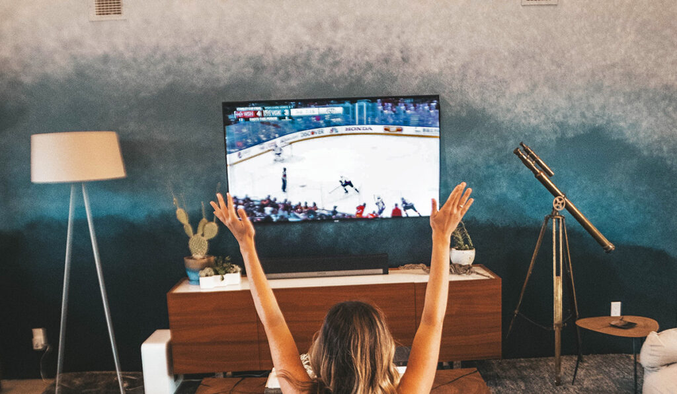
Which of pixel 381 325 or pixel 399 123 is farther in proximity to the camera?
pixel 399 123

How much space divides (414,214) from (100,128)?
228 centimetres

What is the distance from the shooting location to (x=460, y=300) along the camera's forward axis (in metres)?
3.24

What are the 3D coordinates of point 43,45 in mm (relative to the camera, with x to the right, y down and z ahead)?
(-2027, -1044, 3453)

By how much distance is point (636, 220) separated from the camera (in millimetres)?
3650

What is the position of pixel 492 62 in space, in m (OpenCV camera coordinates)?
(1.08, -0.94, 3.52)

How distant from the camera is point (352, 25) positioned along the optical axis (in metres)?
3.48

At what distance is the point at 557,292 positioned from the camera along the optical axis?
3174mm

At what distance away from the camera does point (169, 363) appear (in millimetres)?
3244

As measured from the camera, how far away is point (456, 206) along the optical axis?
54.2 inches

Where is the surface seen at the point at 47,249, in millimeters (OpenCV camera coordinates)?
(-2076, 372, 3586)

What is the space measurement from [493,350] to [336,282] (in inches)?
44.2

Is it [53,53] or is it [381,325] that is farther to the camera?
[53,53]

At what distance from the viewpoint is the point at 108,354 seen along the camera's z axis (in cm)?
368

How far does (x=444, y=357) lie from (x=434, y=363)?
6.81 feet

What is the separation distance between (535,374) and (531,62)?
7.09ft

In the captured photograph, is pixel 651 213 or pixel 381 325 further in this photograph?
pixel 651 213

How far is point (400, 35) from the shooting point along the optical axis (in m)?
3.48

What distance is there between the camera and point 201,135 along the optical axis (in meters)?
3.53

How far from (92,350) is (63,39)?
2.21 meters

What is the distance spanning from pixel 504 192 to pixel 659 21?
161cm
